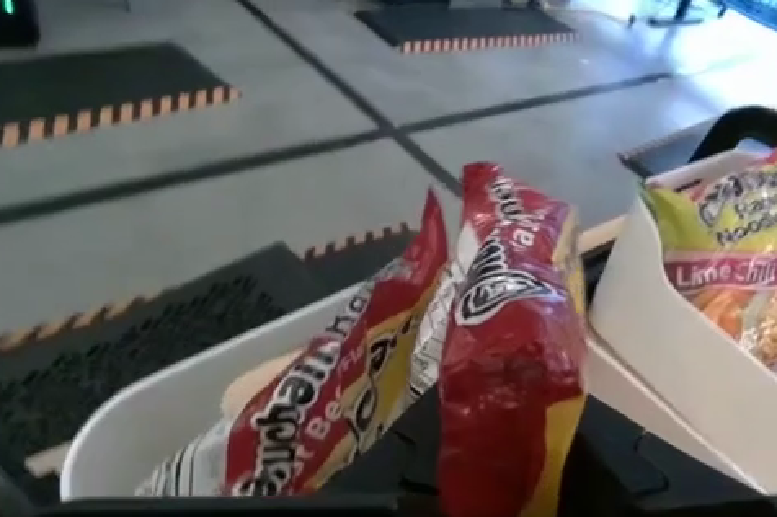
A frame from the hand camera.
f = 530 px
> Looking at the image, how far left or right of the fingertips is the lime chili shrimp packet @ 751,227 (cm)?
Approximately 13.5 cm right.
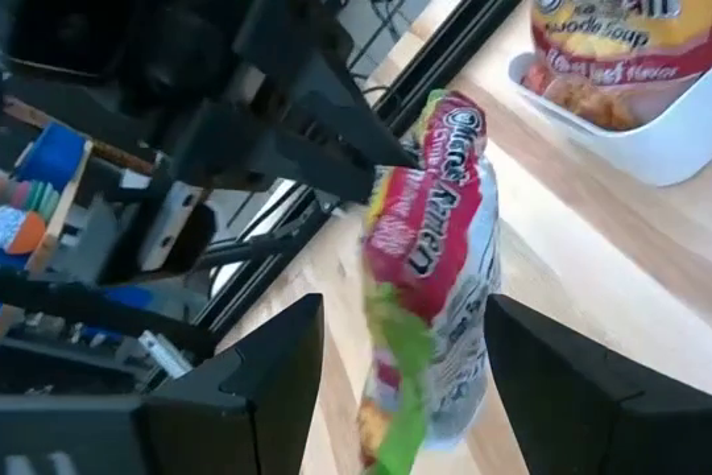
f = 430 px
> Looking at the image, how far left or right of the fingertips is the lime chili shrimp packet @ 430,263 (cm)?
Approximately 0.9 cm right.
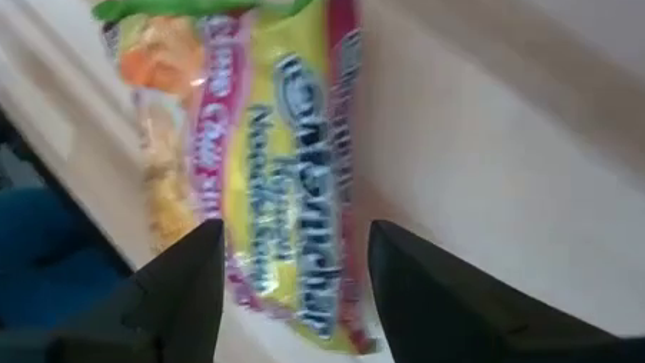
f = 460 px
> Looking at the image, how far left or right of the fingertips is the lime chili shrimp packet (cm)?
Approximately 1.5 cm left.
